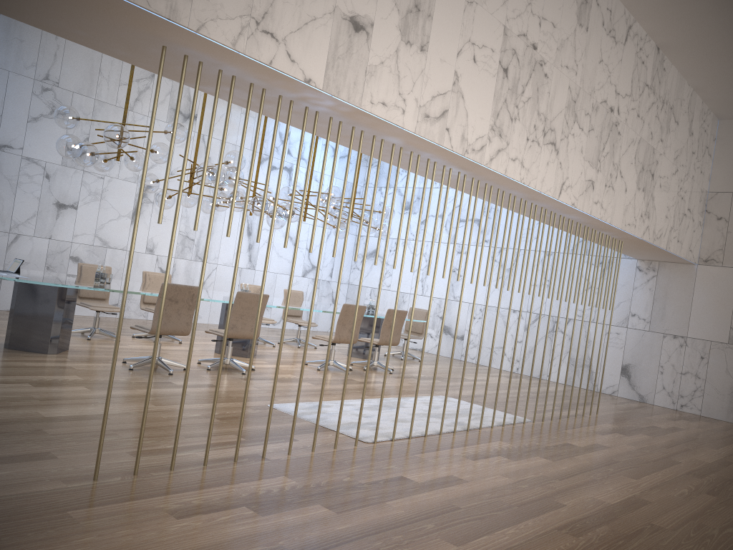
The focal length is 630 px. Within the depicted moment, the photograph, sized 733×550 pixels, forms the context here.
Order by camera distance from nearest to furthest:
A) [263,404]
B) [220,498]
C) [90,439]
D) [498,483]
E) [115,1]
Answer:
[115,1] → [220,498] → [90,439] → [498,483] → [263,404]

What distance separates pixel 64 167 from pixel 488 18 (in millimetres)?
8091

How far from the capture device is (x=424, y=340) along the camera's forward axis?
5676 millimetres

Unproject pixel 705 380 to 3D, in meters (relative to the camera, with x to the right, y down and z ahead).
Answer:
(5.62, 1.75, 10.53)

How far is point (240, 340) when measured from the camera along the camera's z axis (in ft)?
29.9

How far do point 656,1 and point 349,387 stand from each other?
5.78 m

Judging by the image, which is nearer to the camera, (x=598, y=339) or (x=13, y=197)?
(x=13, y=197)

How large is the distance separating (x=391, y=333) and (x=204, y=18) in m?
2.87

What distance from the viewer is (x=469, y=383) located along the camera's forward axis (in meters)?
10.1

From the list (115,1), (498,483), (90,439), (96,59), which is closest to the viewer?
(115,1)

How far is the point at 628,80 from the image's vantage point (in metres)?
7.79

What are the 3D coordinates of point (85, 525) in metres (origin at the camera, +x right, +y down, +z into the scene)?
(-1.30, 1.16, 2.95)

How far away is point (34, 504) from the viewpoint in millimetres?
3086

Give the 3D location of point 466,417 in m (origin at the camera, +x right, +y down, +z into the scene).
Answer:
(1.10, 1.57, 7.00)

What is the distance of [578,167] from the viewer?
701cm

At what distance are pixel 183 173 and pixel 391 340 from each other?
2344mm

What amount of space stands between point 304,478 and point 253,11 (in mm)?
2884

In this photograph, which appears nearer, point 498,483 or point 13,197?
point 498,483

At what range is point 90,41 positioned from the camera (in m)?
3.84

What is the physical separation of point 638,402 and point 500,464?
22.7 feet

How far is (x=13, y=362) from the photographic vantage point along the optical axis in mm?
6313

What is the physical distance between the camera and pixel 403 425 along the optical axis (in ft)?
20.0
